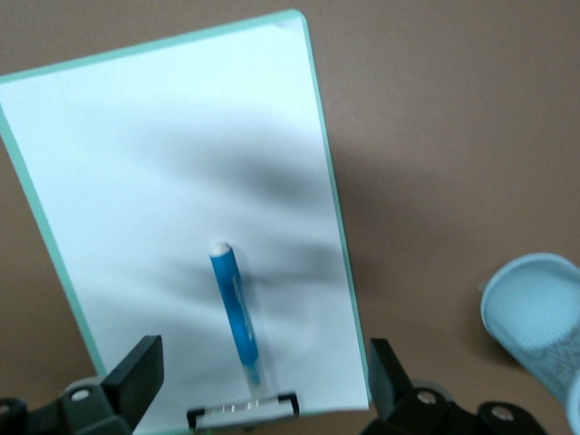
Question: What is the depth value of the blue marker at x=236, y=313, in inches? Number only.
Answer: 10.4

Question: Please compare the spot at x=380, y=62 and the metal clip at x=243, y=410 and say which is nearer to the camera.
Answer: spot at x=380, y=62

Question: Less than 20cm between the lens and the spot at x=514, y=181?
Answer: No

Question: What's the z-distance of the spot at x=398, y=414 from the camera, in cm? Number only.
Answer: 9.7

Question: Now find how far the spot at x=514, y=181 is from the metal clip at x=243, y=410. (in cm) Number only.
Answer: 28.2

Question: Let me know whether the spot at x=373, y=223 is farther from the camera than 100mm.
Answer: Yes

